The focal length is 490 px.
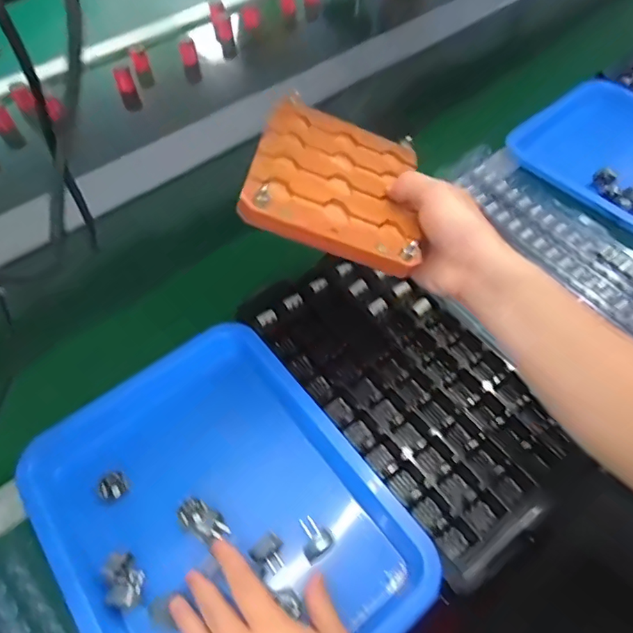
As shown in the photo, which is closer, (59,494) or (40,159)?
(59,494)

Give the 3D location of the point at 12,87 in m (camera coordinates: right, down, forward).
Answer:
(-0.528, -0.397, 0.849)

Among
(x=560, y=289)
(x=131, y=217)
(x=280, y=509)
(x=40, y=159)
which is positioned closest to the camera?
(x=560, y=289)

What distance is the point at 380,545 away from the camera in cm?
44.4

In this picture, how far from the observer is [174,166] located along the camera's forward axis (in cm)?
106.8

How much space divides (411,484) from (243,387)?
215mm

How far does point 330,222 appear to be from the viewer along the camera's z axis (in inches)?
14.90

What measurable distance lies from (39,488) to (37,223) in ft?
2.157

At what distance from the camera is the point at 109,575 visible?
416 millimetres

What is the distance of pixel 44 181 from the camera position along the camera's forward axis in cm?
92.0

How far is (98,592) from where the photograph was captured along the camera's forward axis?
0.413 m

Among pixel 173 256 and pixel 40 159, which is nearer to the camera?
pixel 173 256

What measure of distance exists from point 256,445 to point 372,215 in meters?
0.295

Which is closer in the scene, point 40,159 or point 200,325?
point 200,325

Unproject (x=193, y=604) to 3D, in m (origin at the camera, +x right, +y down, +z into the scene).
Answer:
(-0.100, 0.234, 0.398)

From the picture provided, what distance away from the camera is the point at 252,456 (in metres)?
0.548

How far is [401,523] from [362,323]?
0.217 m

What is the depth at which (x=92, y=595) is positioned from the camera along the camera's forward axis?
1.341ft

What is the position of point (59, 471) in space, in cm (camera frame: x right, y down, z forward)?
(-24.3, 14.6, 46.3)

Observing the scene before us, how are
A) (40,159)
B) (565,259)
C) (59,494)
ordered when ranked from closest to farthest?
1. (59,494)
2. (565,259)
3. (40,159)

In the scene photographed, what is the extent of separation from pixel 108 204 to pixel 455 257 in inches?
33.99

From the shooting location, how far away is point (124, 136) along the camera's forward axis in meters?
0.998

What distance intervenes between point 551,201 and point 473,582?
483 millimetres
